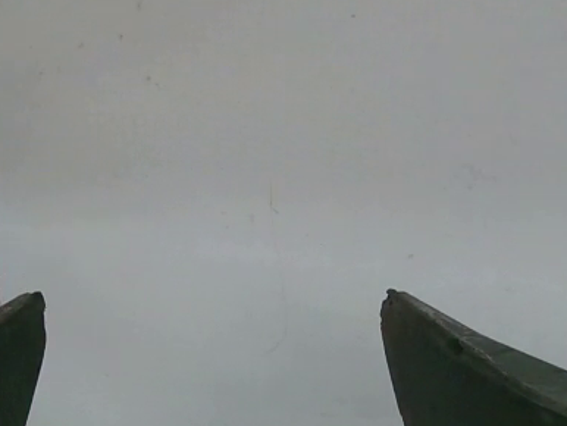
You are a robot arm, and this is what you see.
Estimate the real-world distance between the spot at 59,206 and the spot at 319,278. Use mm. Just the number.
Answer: 300
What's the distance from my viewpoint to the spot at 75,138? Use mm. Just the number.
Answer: 564
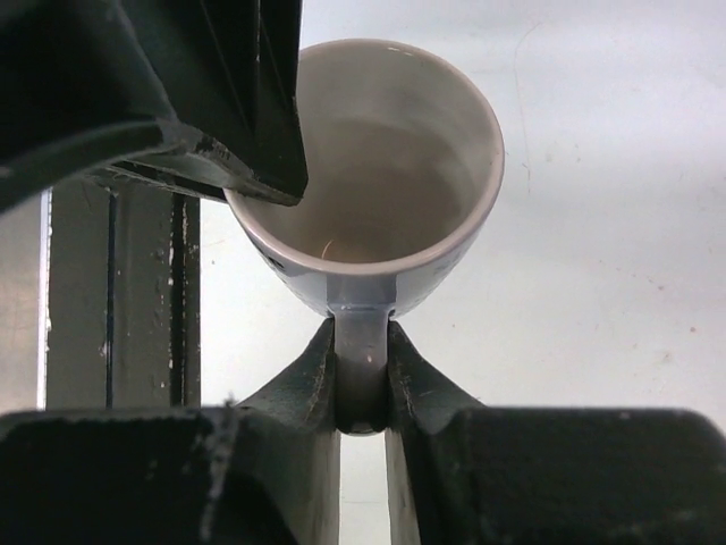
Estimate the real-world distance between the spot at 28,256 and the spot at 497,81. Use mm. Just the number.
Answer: 474
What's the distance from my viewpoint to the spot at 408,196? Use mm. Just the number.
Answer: 151
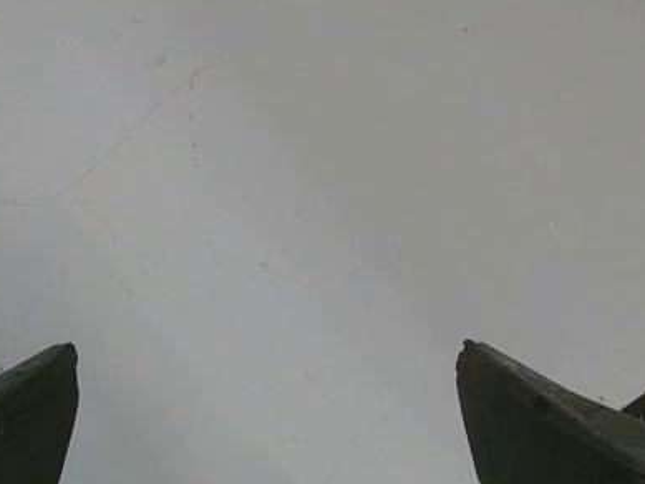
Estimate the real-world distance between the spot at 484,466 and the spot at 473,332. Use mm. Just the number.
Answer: 260
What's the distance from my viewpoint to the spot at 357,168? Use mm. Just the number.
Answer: 383
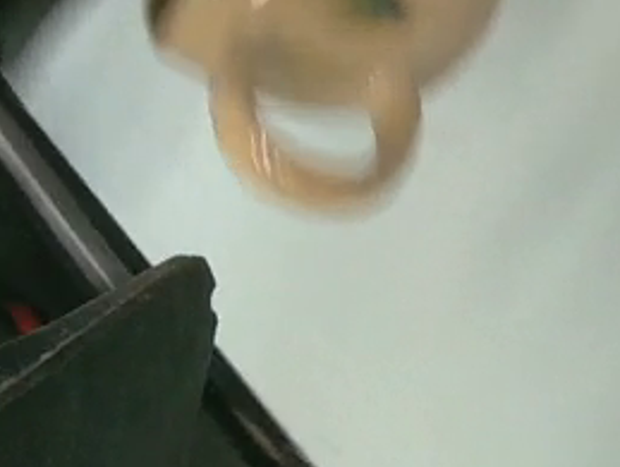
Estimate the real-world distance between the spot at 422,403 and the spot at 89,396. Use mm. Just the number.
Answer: 319
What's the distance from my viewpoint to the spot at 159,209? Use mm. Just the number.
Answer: 523
